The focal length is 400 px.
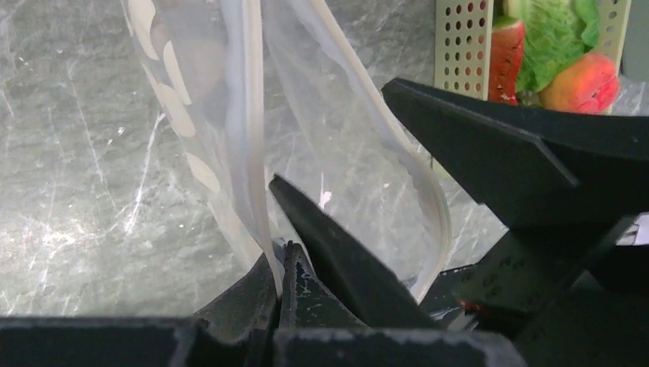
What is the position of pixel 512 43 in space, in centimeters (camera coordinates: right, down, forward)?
(17.7, -13.2, 39.4)

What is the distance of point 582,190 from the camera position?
0.123 m

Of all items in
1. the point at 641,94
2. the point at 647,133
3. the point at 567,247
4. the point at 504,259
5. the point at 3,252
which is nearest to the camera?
the point at 647,133

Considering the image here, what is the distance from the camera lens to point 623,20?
0.466 meters

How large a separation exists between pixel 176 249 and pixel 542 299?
0.336 meters

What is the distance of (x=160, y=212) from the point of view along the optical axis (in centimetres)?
36.6

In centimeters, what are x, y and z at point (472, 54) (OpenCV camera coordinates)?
(14.5, -12.6, 40.7)

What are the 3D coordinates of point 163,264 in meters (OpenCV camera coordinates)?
(-0.156, 0.079, 0.379)

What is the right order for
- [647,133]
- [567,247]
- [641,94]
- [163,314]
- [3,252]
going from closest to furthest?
[647,133]
[567,247]
[3,252]
[163,314]
[641,94]

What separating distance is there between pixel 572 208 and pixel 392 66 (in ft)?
1.104

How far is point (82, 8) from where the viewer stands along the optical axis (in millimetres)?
302

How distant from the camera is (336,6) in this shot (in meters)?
0.395

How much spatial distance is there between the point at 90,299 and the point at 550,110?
1.270ft

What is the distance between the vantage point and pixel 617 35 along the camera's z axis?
47.3cm

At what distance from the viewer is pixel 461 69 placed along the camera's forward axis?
1.392 feet

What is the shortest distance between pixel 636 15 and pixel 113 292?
0.718 meters

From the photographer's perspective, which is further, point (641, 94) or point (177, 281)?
point (641, 94)

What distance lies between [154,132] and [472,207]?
41.3cm

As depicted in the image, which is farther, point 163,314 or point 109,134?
point 163,314

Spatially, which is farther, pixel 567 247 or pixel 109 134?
pixel 109 134

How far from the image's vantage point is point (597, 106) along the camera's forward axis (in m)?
0.466

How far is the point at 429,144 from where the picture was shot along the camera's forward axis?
0.165 metres

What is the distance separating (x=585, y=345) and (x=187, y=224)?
34.5 cm
